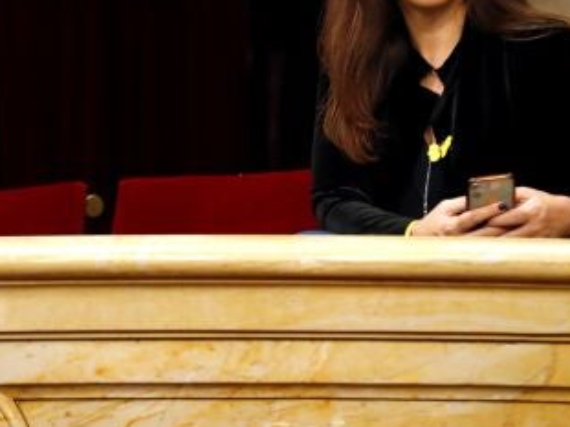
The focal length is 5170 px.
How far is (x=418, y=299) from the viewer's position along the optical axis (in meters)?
5.39

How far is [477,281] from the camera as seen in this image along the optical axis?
539 cm

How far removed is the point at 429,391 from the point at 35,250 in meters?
0.44

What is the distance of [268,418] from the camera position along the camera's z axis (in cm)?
537

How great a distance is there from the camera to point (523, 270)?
17.7 feet

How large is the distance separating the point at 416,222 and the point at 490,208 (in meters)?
0.16

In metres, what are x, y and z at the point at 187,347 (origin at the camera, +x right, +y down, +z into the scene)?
(-0.10, 0.14, 5.37)

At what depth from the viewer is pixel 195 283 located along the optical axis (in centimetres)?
537

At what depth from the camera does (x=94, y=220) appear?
11.5 m

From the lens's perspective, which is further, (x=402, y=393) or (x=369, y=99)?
(x=369, y=99)

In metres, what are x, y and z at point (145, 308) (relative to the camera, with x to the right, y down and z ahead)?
(-0.14, 0.10, 5.38)

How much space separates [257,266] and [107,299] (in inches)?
6.7

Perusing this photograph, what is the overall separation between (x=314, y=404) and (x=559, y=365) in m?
0.27

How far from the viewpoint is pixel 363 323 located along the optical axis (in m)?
5.37

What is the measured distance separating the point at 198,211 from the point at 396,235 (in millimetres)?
1318

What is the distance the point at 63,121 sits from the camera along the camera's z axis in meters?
12.4

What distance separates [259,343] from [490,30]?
1.45m

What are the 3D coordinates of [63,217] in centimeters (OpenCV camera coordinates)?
(-31, 1, 724)

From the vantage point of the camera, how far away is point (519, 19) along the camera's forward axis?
6.76 metres

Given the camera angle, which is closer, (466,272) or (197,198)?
(466,272)
